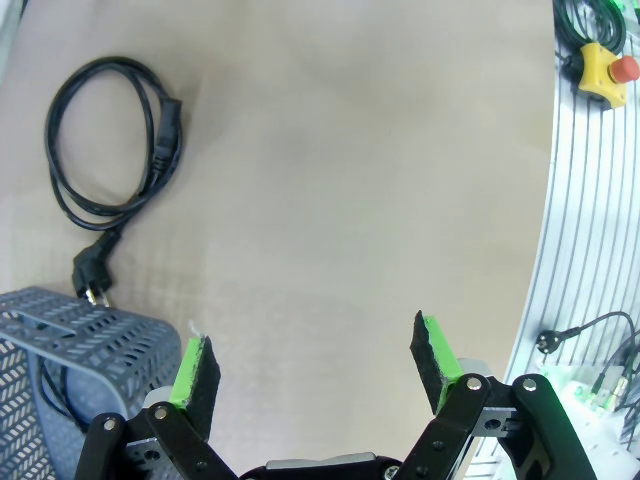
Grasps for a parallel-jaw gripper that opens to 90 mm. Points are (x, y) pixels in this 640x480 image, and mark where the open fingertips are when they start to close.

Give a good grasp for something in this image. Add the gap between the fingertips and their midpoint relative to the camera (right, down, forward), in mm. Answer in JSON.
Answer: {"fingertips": [[534, 351], [547, 322]], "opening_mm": 46, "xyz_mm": [317, 132, 446]}

